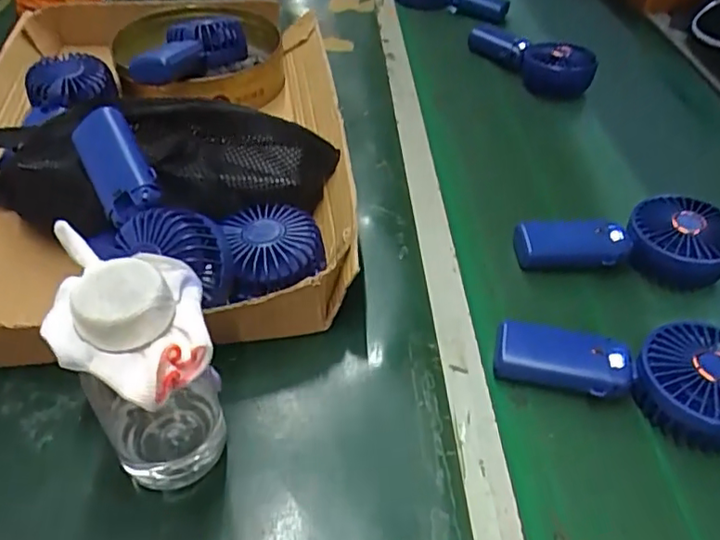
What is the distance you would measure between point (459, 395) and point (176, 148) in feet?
0.96

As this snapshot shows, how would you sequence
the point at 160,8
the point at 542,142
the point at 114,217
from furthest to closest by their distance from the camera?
the point at 542,142
the point at 160,8
the point at 114,217

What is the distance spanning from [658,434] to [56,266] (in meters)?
0.46

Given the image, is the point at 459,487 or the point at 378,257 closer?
the point at 459,487

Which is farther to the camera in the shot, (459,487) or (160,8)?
(160,8)

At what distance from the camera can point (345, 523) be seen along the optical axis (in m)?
0.34

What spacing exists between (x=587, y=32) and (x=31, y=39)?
755 mm

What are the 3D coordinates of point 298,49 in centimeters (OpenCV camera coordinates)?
(-7.8, -27.8, 74.4)

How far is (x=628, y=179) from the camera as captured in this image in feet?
2.71

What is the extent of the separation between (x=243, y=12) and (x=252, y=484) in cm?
55.9

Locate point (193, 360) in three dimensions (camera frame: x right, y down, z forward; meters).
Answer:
(-0.077, 0.042, 0.274)

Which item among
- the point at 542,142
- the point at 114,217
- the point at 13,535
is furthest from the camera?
the point at 542,142

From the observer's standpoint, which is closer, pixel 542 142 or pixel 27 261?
pixel 27 261

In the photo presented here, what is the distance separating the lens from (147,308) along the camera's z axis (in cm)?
26.2

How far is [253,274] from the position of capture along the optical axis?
432mm

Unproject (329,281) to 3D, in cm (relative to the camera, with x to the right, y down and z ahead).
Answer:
(-2.1, 0.8, 41.4)

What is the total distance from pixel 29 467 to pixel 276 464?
0.15 metres

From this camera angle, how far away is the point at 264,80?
2.130ft

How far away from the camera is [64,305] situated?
276 millimetres

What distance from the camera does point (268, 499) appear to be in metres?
0.35

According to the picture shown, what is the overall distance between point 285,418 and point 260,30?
479mm

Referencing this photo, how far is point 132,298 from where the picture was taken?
263 mm

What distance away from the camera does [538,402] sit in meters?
0.42
